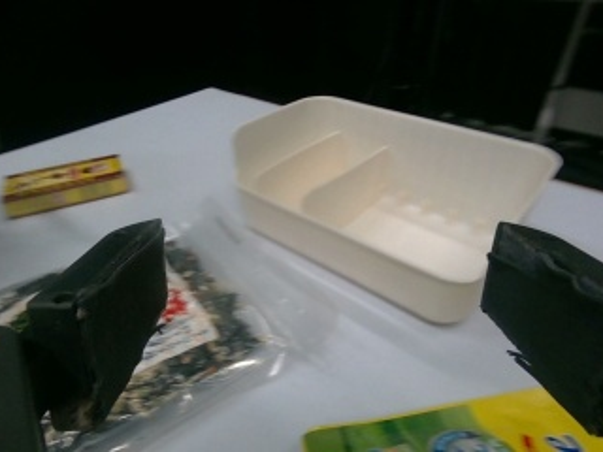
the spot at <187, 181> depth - 467 mm
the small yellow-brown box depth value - 418 mm
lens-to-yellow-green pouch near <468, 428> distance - 215 mm
